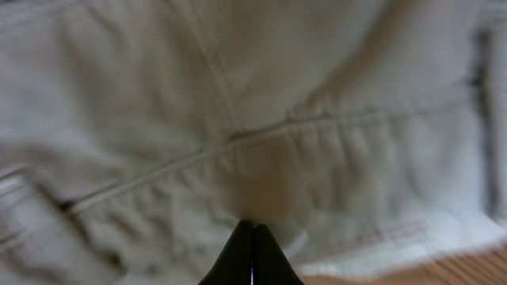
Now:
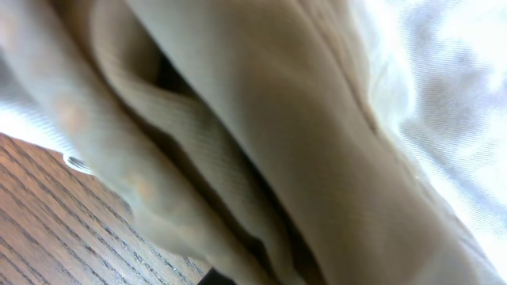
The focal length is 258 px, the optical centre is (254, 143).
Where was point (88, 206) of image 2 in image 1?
out of view
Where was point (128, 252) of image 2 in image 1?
out of view
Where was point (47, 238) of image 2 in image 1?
out of view
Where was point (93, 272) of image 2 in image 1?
out of view
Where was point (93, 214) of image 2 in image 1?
out of view
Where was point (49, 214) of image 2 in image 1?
out of view
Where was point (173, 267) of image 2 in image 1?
out of view
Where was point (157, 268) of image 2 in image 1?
out of view
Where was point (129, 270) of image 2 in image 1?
out of view
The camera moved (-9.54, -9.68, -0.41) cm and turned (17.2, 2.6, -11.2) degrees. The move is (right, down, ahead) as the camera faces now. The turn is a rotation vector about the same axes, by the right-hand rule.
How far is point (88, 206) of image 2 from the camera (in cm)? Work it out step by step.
Same point in image 1: out of view, so can't triangulate
Depth by eye ≈ 10.5 cm
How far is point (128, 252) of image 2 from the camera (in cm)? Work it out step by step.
Same point in image 1: out of view, so can't triangulate
Depth by eye ≈ 10.5 cm
